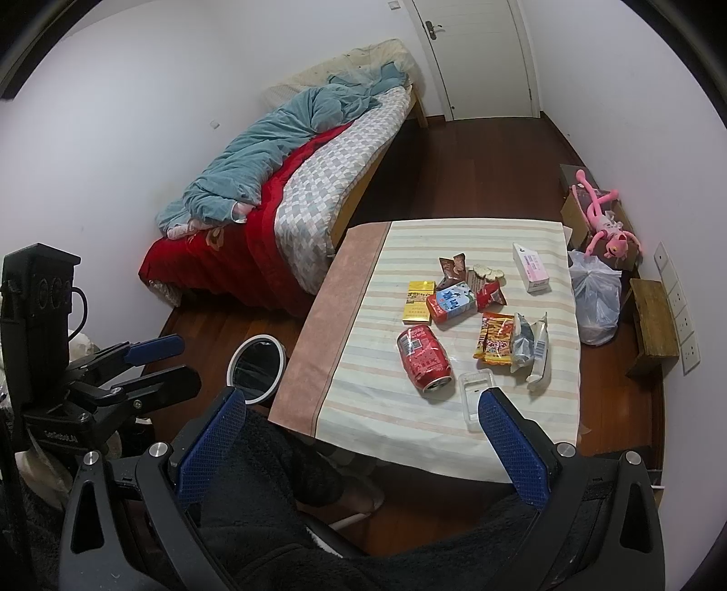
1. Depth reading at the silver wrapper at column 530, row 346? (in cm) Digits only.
38.0
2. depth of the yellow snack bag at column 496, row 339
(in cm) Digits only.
45.1
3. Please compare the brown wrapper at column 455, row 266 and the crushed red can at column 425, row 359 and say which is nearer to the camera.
crushed red can
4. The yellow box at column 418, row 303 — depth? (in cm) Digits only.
56.3
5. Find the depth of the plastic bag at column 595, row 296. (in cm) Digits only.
72.4
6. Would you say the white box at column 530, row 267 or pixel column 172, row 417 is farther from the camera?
pixel column 172, row 417
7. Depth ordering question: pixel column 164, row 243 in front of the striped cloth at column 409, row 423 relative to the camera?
no
